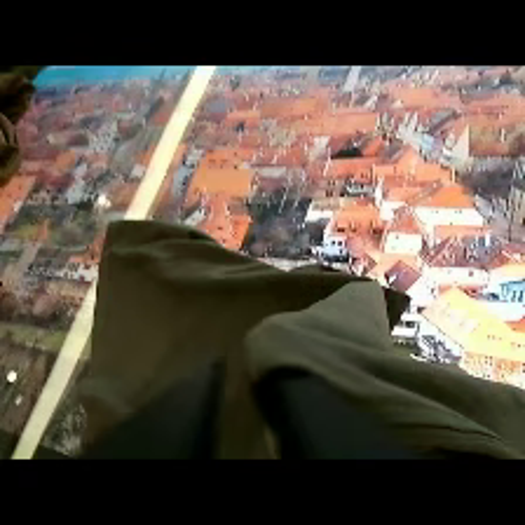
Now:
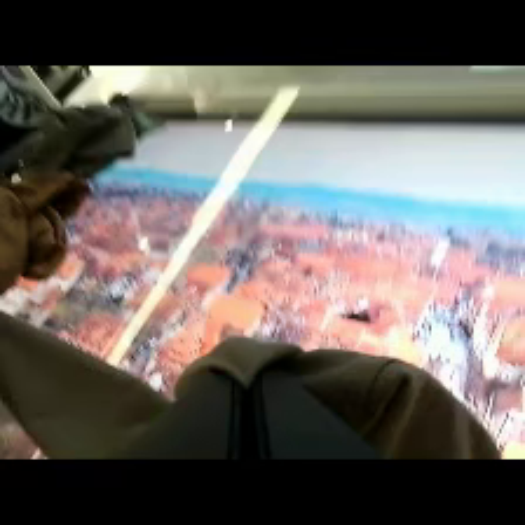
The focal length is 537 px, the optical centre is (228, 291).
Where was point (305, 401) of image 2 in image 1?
on the gripper
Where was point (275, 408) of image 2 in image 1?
on the gripper
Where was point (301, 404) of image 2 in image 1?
on the gripper
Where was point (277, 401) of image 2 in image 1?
on the gripper
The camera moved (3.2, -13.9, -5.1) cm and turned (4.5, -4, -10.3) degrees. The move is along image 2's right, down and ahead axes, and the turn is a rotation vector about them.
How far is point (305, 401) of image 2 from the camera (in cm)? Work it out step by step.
In image 1: it moves with the camera, so can't triangulate
Estimated depth ~ 12.8 cm
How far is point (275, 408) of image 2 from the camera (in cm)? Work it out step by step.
In image 1: it moves with the camera, so can't triangulate
Estimated depth ~ 12.5 cm
